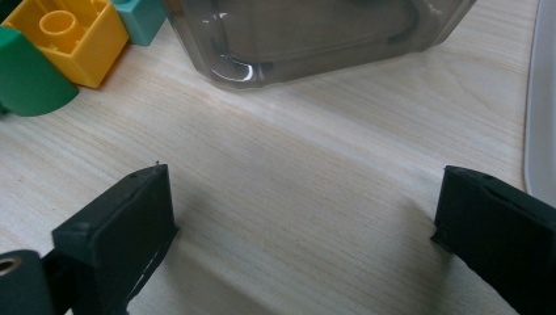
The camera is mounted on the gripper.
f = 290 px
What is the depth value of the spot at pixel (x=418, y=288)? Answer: ~0.088 meters
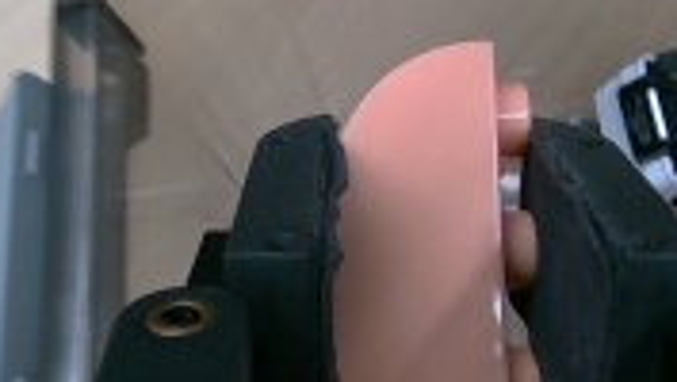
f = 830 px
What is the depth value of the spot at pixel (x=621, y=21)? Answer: ~0.290 meters
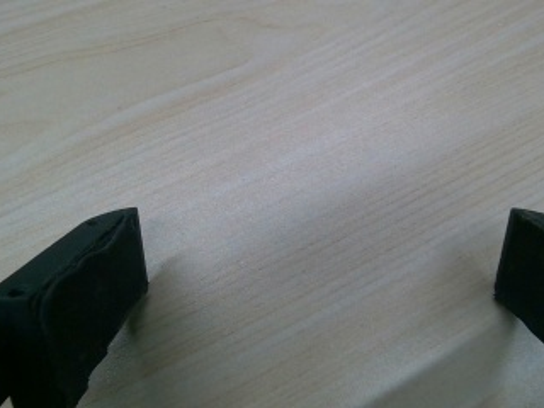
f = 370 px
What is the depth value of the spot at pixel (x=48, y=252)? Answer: ~0.070 meters
